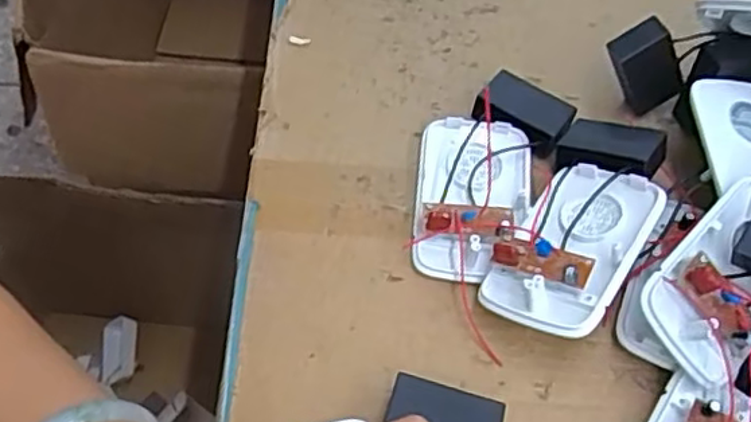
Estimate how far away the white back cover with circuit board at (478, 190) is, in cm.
39.1
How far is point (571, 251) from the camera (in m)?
0.348
